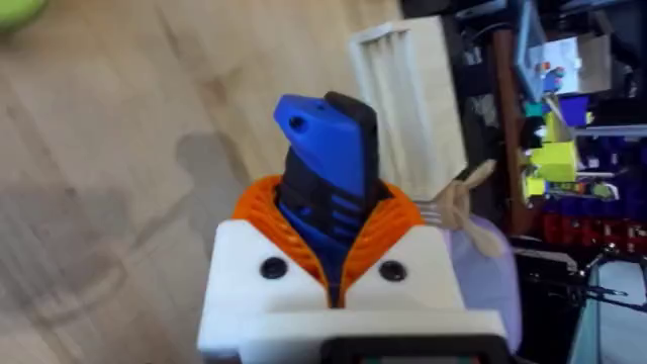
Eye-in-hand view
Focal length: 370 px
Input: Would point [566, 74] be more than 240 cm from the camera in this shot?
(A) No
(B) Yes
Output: A
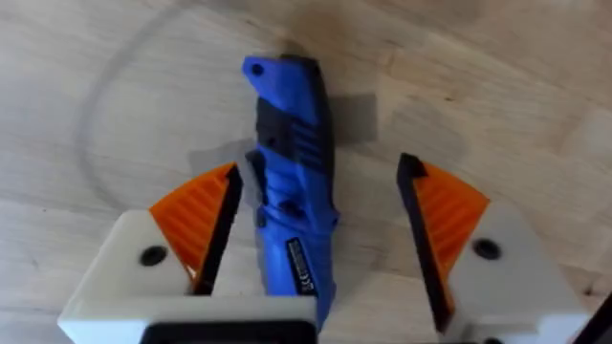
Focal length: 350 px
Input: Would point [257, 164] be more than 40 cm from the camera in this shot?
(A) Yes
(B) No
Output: B
